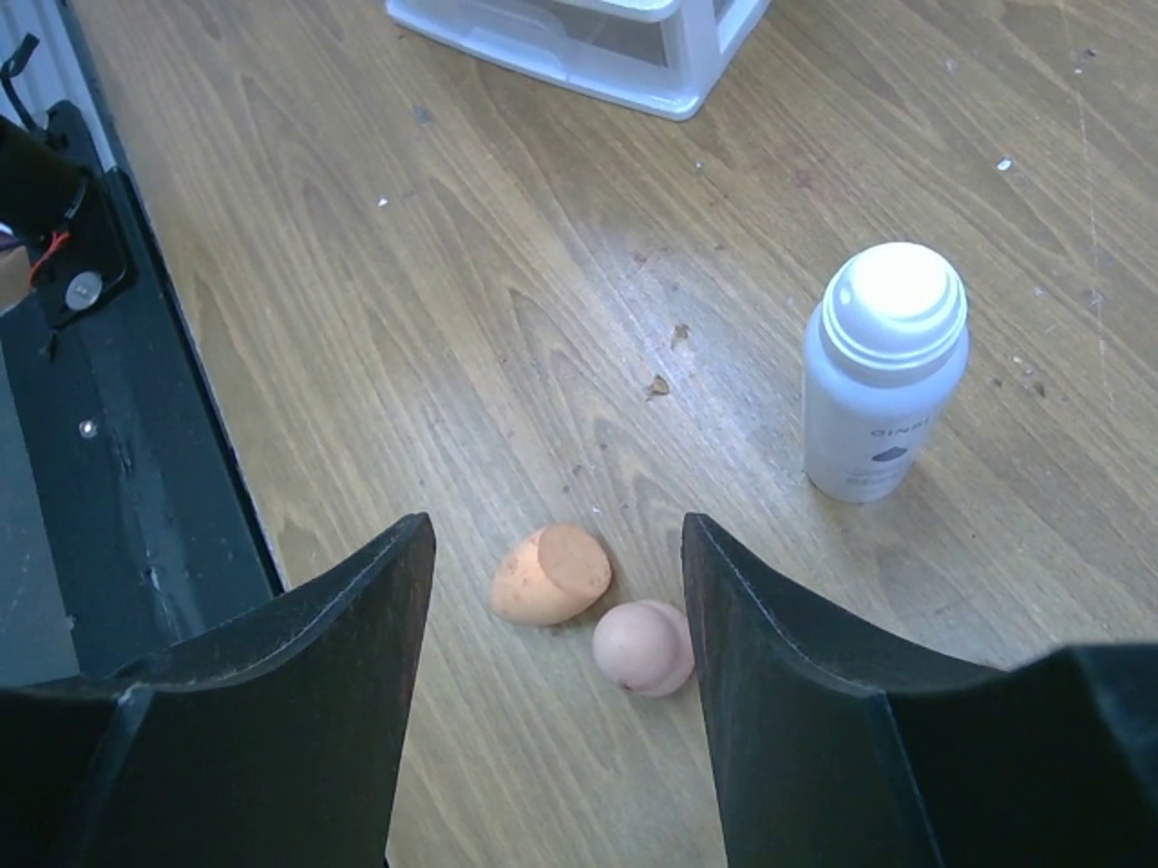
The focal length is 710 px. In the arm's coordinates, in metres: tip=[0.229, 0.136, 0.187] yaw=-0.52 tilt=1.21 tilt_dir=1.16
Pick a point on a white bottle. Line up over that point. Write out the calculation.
White bottle: at (887, 339)
Spot straight below the gripper: (680, 606)
Error right in the picture ≈ 0.074 m
Error up in the picture ≈ 0.046 m
Picture right, in the arm's axes = (cos(yaw), sin(yaw)) = (cos(-0.52), sin(-0.52)) = (0.868, -0.497)
Picture up, in the arm's axes = (-sin(yaw), cos(yaw)) = (0.497, 0.868)
Move = error right · picture right + error up · picture up = 0.074 · (0.868, -0.497) + 0.046 · (0.497, 0.868) = (0.087, 0.003) m
Target = tip + move = (0.229, 0.136) + (0.087, 0.003) = (0.316, 0.139) m
Distance to move = √(0.087² + 0.003²) = 0.087 m
Lined up already (within 0.02 m)? 0.087 ≥ 0.02, so no
